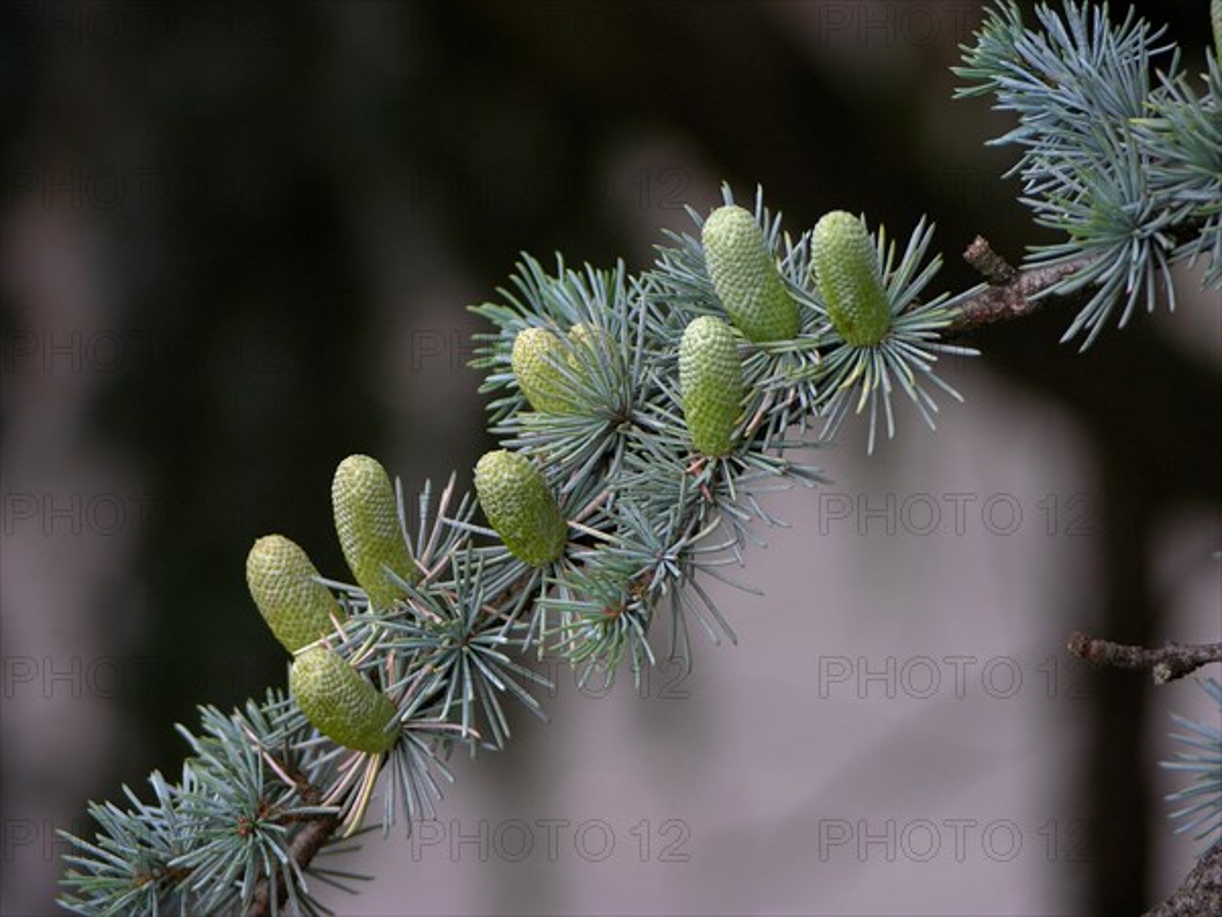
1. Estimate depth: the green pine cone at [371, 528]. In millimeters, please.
about 493 mm
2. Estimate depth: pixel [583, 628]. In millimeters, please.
about 490 mm
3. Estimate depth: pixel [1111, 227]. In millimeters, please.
about 462 mm
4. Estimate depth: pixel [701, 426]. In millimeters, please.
about 482 mm
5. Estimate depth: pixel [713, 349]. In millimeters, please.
about 471 mm
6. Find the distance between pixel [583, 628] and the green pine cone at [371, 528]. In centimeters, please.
about 5.2 cm
